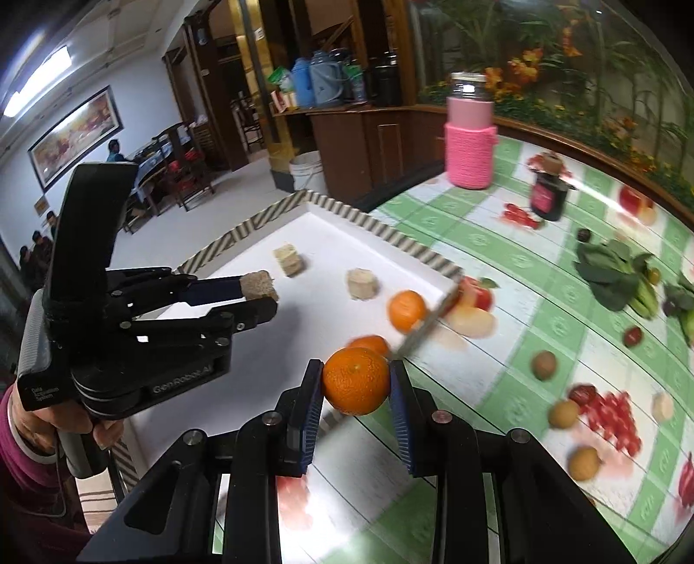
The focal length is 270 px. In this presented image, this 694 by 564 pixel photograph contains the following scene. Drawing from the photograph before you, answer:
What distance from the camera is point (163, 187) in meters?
2.732

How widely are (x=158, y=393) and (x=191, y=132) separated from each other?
12.403 ft

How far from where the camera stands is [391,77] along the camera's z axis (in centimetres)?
94.7

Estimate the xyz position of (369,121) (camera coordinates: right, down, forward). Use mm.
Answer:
(77, -890, 1128)

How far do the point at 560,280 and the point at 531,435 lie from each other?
242 mm

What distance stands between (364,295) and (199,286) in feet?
0.448

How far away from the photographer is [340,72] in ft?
3.431

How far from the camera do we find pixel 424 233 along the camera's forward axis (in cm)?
30.4

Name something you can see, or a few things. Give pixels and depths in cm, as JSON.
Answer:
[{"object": "mandarin", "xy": [357, 381], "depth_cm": 10.3}]

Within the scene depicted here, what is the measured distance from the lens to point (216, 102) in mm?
2381

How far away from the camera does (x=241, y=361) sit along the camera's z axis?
0.211m

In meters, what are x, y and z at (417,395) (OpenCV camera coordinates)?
(0.024, 0.036, 0.094)

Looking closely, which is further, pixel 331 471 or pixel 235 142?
pixel 235 142

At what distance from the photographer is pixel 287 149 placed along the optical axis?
1.802m

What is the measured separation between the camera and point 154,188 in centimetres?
260.6

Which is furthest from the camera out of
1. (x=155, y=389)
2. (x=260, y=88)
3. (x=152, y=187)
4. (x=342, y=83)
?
(x=152, y=187)

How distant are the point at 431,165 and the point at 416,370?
0.394m

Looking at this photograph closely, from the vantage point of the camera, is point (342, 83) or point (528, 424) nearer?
point (528, 424)
